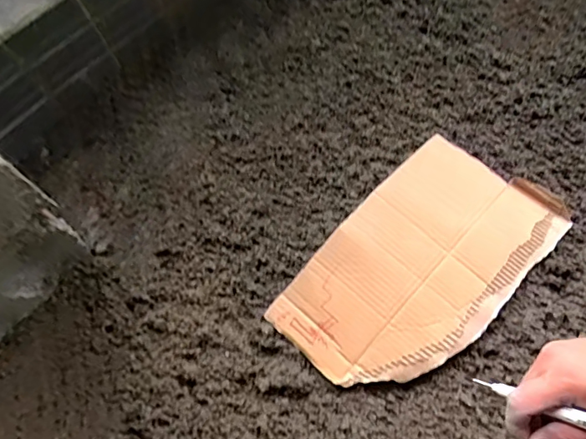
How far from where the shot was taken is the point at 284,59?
74.5 cm

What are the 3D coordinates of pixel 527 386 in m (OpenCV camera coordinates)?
(0.183, 0.131, 0.355)

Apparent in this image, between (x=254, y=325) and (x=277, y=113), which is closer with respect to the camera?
(x=254, y=325)

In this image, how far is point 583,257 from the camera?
1.846 ft

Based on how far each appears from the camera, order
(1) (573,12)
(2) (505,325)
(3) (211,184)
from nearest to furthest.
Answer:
(2) (505,325), (3) (211,184), (1) (573,12)

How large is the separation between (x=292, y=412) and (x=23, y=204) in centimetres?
33.3

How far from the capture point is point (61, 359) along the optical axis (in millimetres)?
602

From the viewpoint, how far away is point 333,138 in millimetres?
684

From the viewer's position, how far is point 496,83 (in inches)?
27.19

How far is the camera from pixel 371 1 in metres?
0.775

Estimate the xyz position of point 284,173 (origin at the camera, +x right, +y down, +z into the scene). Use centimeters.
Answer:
(-0.8, -6.2, 66.9)

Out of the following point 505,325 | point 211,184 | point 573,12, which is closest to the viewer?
point 505,325

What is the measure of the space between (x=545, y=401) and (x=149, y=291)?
1.489 ft

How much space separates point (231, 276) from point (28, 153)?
1.079ft

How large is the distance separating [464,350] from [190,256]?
352 millimetres

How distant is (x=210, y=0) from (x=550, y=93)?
543 millimetres

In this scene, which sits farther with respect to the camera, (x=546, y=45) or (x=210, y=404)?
(x=546, y=45)

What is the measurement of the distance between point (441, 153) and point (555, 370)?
13.96 inches

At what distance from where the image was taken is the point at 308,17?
77.8cm

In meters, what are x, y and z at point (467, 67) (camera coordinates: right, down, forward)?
(0.265, -0.232, 0.707)

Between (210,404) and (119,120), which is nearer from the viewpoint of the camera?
(210,404)

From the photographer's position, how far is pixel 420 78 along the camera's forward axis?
0.712 meters

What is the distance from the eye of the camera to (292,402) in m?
0.545
